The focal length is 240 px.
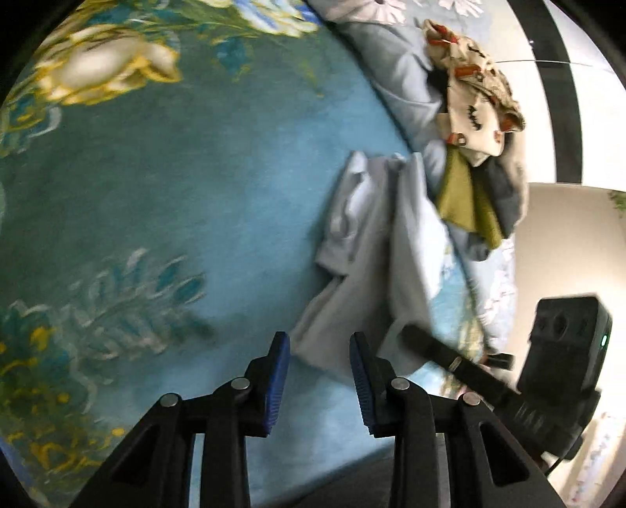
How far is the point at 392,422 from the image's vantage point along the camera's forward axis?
0.062m

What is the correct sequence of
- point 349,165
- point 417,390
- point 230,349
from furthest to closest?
point 349,165 > point 230,349 > point 417,390

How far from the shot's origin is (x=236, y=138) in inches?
6.35

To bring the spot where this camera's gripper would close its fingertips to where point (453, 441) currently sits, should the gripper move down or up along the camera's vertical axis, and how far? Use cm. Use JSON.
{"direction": "down", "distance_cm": 2.1}

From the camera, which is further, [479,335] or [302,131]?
[479,335]

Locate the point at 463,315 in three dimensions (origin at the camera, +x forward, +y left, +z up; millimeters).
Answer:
(573, -417, -122)

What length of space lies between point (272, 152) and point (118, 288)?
15.9 cm

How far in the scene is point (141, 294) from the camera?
128 millimetres

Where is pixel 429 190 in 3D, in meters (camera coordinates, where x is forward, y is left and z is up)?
(0.374, -0.204, 0.144)

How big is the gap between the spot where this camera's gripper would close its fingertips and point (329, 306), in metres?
0.078

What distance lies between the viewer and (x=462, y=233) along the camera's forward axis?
427mm

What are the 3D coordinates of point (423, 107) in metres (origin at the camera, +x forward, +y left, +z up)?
(0.265, -0.160, 0.242)

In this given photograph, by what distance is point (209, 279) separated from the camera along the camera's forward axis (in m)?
0.159

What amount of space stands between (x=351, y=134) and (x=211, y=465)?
0.299 metres

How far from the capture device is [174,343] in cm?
14.4

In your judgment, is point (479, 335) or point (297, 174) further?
point (479, 335)

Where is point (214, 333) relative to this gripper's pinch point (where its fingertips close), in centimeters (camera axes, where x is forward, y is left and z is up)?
(3.4, 7.4, -1.1)

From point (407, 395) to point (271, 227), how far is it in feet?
0.520

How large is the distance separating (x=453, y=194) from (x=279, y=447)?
450mm

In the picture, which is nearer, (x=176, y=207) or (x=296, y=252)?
(x=176, y=207)

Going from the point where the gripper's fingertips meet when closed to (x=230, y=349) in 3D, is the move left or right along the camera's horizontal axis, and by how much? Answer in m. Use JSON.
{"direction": "left", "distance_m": 0.066}

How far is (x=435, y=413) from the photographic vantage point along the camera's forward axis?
63 mm

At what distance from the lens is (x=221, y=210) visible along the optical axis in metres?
0.161

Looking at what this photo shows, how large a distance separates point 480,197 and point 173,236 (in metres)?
0.487

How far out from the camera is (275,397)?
0.254ft

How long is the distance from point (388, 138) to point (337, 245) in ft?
0.671

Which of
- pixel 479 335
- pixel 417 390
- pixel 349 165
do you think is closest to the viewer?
pixel 417 390
